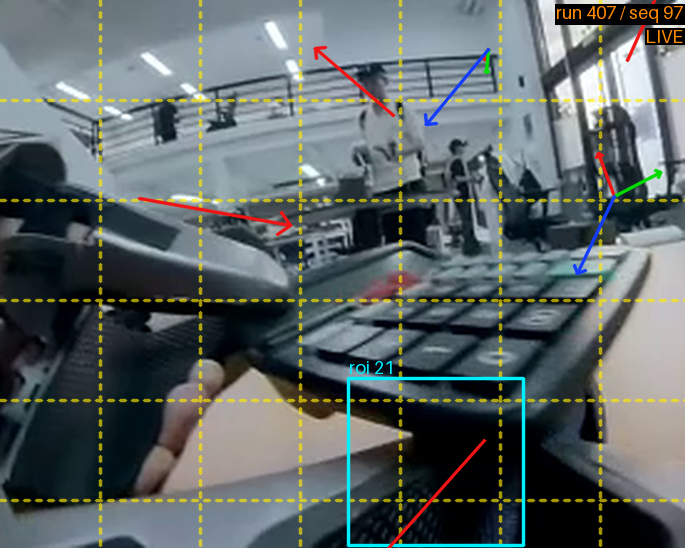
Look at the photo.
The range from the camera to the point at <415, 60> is 558 cm.
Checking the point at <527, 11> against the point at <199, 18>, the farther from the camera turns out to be the point at <199, 18>.
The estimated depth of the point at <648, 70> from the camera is 249 cm.
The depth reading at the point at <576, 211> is 408 cm.
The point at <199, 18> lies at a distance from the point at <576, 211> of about 655 cm.
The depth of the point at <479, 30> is 538 cm.
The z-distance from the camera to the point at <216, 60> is 612 cm.
